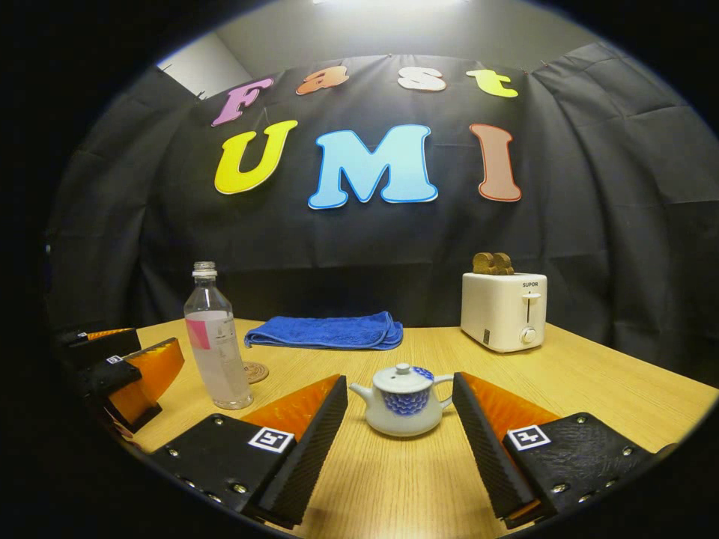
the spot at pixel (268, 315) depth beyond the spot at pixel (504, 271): 0.261 m
